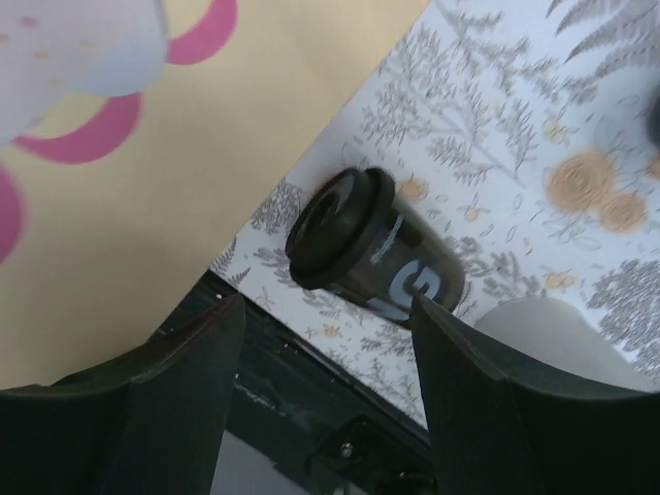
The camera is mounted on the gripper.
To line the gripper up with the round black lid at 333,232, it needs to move 0.3 cm right.
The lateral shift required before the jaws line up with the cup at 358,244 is 1.6 cm right.
